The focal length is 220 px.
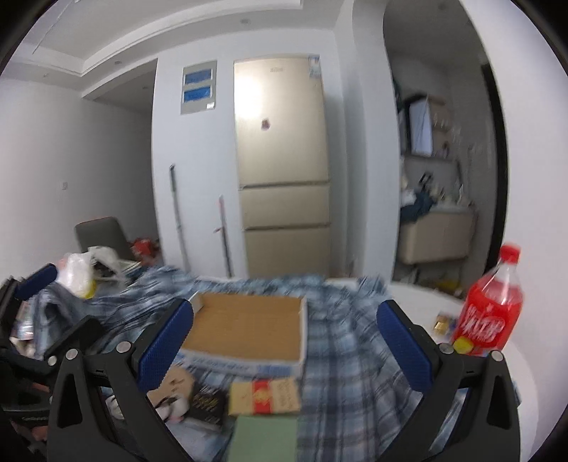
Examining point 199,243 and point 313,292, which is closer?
point 313,292

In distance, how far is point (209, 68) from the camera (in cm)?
139.5

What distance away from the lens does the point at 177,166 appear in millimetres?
1644

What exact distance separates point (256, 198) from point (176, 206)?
3.060ft

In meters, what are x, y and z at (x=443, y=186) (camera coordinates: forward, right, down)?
(1.614, 1.519, -0.477)

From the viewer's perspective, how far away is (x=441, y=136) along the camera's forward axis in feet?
4.891

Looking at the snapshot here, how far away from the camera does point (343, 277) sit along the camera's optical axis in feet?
5.714

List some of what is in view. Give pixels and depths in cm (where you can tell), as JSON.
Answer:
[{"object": "red soda bottle", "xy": [492, 313]}, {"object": "red-and-tan pack", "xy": [265, 396], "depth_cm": 22.2}]

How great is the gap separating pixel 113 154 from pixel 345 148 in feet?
10.056

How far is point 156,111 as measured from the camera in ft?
4.906

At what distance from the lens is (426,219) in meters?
1.260

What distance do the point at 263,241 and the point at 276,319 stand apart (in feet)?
2.898

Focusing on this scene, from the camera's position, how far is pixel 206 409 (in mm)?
194

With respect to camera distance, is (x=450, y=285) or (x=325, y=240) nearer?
(x=325, y=240)

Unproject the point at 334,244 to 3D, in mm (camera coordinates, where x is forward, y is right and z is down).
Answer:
(1816, 437, 60)

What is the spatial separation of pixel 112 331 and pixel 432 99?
254.3 cm

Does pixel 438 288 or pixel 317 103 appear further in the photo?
pixel 438 288

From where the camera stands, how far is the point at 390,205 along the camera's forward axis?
1286 millimetres
